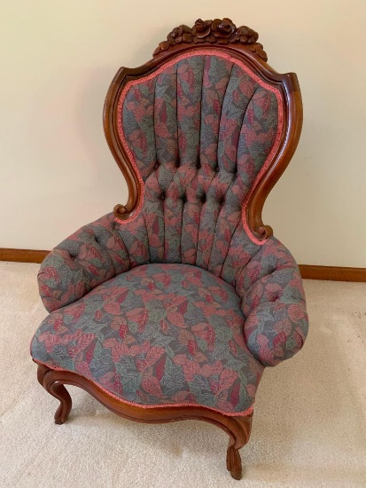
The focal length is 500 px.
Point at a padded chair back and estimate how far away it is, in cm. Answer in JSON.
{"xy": [200, 150], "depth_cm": 144.3}
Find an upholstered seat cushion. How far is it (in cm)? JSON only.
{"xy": [157, 339], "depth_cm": 119.2}
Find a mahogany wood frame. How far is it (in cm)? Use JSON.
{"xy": [253, 207], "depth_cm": 140.4}
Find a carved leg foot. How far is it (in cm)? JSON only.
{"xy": [237, 444], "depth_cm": 121.6}
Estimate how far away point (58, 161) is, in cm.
187.6
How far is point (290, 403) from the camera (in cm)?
149.9
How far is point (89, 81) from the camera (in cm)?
169.1
